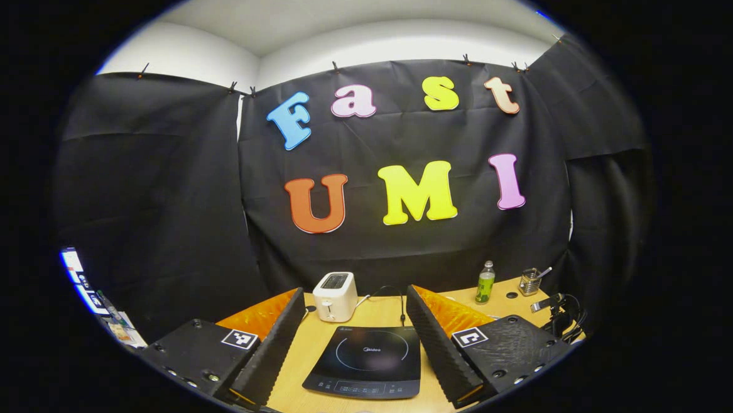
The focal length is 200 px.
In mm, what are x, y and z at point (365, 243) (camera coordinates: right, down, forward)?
(-5, 193, 906)

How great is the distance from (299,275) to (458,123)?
1171mm

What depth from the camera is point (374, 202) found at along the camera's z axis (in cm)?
90.0

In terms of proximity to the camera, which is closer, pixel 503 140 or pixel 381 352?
pixel 381 352

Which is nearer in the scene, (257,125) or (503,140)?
(503,140)

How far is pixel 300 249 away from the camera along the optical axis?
934mm

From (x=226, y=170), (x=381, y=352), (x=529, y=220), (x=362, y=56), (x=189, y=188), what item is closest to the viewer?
(x=381, y=352)

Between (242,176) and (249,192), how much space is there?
0.111 m

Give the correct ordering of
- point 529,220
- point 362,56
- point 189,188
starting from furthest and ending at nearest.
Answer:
point 362,56, point 529,220, point 189,188

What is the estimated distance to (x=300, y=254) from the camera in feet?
3.066

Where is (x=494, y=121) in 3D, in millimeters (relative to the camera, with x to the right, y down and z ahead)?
(650, -481, 781)

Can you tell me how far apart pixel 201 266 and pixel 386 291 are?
86.2cm

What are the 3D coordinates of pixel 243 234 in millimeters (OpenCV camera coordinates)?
(-625, 163, 878)

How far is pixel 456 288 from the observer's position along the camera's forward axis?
855 millimetres

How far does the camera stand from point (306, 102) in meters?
0.912

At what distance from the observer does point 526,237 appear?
73.5cm

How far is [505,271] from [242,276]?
131.7 centimetres

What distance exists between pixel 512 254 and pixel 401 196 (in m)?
0.656

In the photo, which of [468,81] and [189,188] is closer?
[189,188]

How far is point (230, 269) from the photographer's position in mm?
753

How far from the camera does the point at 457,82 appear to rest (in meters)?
0.796

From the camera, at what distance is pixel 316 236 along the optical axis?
92.8 centimetres

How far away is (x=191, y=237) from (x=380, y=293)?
901mm
